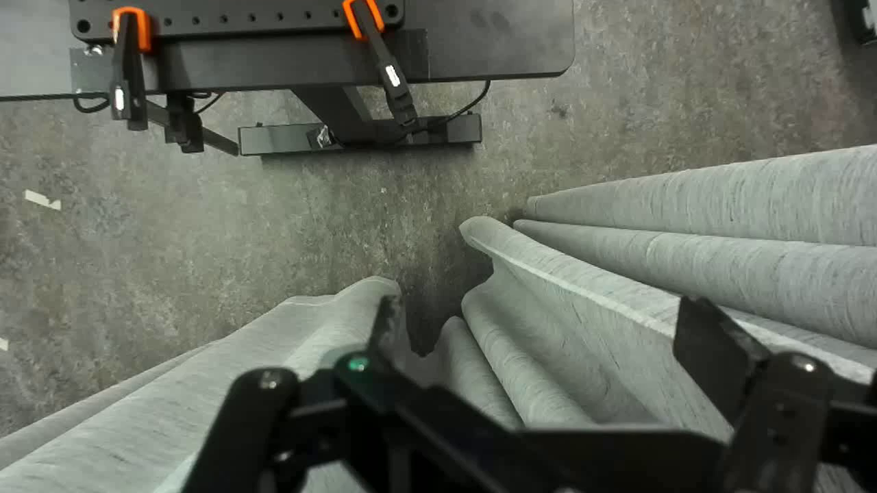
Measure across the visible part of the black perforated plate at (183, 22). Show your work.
Actual size ≈ 24.9 cm
Edge pixels: (70, 21), (345, 21)
Size in pixels = 345 − 70 = 275 px
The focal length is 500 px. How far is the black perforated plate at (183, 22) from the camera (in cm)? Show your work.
Depth = focal length × actual size / size in pixels = 500 × 24.9 / 275 = 45.3 cm
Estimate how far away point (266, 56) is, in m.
0.47
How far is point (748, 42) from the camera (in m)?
1.37
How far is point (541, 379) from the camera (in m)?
0.43
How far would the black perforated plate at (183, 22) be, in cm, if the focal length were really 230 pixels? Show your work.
Depth = focal length × actual size / size in pixels = 230 × 24.9 / 275 = 20.8 cm
